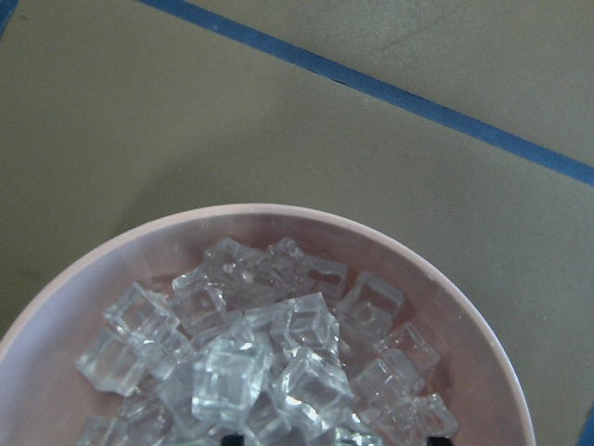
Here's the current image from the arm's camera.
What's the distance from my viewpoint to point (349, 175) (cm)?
approx. 24.9 cm
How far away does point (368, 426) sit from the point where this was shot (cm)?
approx. 19.3 cm
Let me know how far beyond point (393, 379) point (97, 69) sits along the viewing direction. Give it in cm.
approx. 5.2 cm
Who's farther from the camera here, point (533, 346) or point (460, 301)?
point (533, 346)
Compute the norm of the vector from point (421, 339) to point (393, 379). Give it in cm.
approx. 2.2 cm
